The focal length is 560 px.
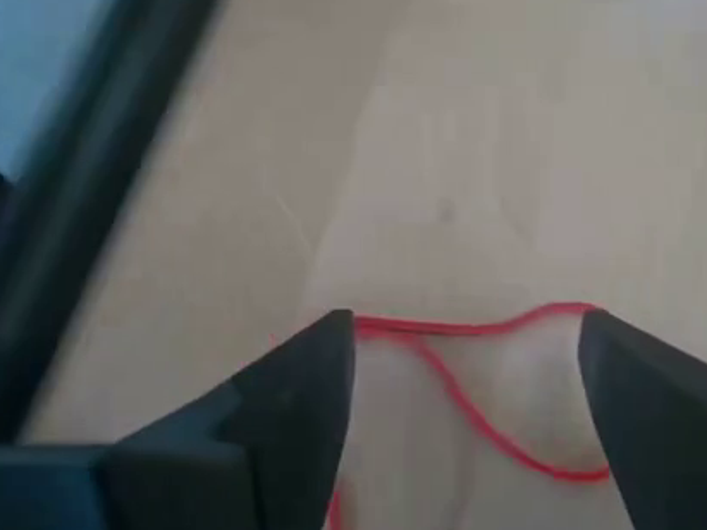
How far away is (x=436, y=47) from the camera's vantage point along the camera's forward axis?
0.14m

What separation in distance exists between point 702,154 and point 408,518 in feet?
0.35

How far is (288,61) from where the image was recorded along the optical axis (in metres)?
0.15

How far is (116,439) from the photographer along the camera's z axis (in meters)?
0.12

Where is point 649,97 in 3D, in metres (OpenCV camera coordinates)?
(0.074, -0.042, 0.132)

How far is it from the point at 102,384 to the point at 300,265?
0.165 ft

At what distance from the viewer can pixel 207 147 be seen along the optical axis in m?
0.14

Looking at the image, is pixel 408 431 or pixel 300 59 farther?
pixel 300 59

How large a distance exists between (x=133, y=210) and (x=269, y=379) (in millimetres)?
81

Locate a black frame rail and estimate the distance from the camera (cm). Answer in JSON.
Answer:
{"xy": [92, 207], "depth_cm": 14.2}

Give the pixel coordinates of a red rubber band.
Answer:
(472, 389)

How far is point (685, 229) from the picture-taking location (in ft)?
0.40

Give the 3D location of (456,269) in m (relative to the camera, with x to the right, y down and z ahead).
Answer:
(0.024, 0.001, 0.126)

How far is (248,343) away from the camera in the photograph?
12.8cm

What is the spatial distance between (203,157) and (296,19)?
0.152 ft

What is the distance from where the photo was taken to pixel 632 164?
12.7 centimetres

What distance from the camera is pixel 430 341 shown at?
0.12 m

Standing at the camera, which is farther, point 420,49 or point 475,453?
point 420,49
